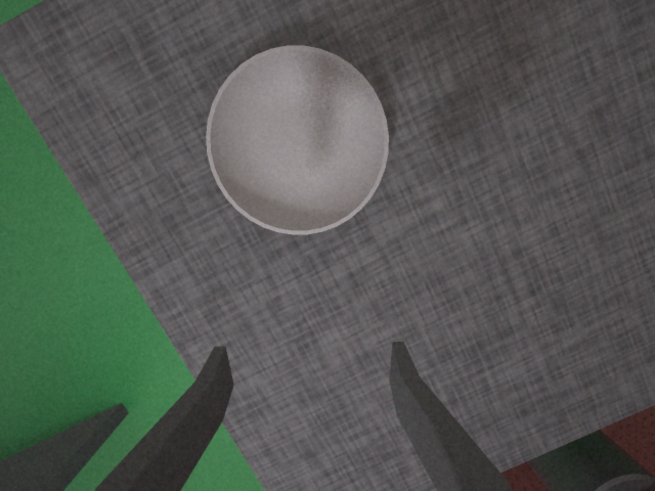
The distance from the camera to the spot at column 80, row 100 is 253 millimetres.
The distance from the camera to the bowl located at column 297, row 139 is 259 millimetres.
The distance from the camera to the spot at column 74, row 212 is 1018 millimetres.
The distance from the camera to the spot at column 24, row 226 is 1021 millimetres.
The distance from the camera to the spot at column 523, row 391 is 307 millimetres.
